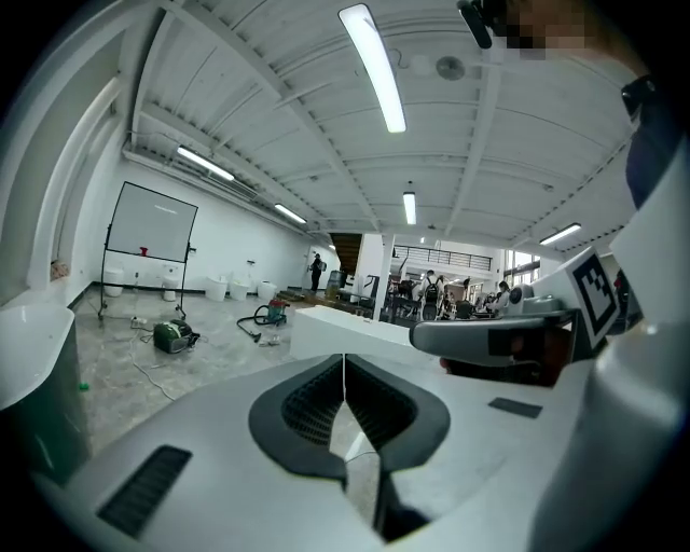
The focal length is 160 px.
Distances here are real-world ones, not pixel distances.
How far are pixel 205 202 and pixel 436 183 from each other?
16.702 ft

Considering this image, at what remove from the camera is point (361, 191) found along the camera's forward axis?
3264mm

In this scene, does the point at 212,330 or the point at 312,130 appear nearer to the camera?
the point at 312,130

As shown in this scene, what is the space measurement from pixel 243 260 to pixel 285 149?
11.413ft

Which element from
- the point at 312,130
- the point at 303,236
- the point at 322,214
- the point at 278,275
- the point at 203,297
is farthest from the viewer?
the point at 303,236

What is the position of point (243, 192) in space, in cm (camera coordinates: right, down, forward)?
(-250.5, -204.7, 340.5)

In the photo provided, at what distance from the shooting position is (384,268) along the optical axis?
4833mm

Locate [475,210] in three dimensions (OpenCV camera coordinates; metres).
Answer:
(2.814, -1.380, 2.807)

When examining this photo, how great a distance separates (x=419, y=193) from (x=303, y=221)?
3.294 meters

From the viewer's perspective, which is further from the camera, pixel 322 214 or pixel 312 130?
pixel 322 214

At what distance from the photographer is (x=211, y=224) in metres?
3.410

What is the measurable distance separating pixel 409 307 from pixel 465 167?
142.39 inches

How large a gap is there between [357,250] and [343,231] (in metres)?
1.050

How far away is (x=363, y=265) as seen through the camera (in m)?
5.635

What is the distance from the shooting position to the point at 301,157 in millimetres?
2418

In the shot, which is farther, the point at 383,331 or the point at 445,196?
the point at 445,196

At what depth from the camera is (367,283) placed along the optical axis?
561.1 cm

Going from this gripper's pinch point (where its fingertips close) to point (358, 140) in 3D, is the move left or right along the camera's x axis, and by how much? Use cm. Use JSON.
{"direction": "right", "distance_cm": 18.7}

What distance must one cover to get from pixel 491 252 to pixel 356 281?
7.992 m

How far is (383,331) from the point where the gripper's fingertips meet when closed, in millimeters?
1800

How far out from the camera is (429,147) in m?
1.702

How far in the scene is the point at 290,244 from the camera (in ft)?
20.072

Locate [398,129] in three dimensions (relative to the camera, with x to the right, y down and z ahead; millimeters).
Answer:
(544, -1471, 1282)

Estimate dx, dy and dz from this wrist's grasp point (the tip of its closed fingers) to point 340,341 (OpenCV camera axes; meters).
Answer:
(-0.054, 0.649, 1.544)

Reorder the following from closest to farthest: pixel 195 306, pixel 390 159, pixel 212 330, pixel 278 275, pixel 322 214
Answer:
1. pixel 212 330
2. pixel 390 159
3. pixel 195 306
4. pixel 322 214
5. pixel 278 275

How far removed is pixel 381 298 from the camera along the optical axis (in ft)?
15.672

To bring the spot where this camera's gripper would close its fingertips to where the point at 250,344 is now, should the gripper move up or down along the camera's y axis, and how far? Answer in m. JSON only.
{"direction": "down", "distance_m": 0.869}
